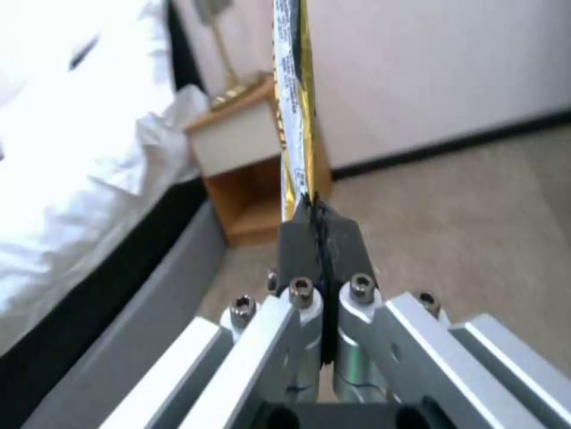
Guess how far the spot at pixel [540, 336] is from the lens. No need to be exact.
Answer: 22 inches.
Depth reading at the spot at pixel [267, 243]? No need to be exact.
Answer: 48 inches.
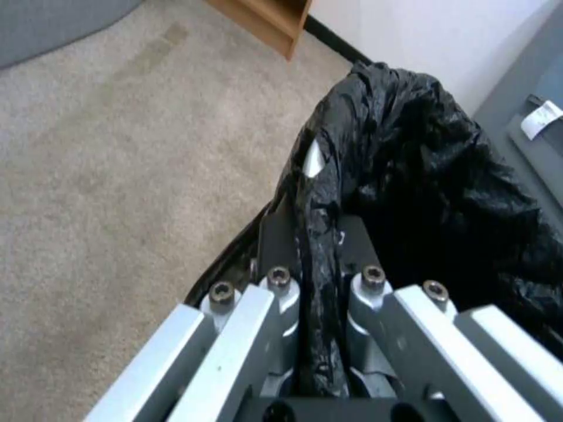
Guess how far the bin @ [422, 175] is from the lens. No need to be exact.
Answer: 8 inches.
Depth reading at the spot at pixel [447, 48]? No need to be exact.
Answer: 46 inches.
